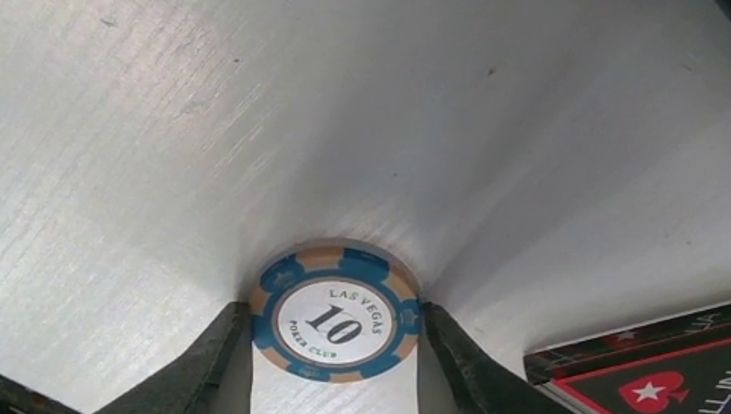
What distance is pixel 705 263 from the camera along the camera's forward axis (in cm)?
14.3

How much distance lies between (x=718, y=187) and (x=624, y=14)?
44mm

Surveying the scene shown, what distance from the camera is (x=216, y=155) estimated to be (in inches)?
4.99

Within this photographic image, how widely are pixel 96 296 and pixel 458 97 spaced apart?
3.62 inches

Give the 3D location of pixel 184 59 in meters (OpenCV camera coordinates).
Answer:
(-0.032, -0.026, 0.116)

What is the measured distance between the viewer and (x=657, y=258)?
0.143 metres

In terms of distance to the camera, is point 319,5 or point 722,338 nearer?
point 319,5

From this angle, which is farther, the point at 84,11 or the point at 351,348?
the point at 351,348

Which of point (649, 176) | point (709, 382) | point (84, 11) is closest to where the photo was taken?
point (84, 11)

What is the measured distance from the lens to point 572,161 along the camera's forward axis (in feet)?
0.423

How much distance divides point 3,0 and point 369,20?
0.062 meters

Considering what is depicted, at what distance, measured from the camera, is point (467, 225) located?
0.137m

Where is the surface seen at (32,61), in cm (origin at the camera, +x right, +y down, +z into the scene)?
(-5.9, -2.6, 11.6)

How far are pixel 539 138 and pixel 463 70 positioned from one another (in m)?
0.021

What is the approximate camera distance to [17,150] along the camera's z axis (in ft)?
0.411

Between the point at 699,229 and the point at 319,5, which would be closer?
the point at 319,5

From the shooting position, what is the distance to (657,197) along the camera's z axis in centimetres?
13.4

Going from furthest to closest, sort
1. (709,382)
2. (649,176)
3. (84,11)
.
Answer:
(709,382)
(649,176)
(84,11)

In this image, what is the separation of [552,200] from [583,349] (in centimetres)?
4.3

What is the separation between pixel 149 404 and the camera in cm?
8.5

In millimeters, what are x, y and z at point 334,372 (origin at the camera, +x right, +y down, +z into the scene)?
(-7, 39, 154)

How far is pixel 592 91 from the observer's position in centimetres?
12.1

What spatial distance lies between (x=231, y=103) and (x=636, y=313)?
10.2 cm
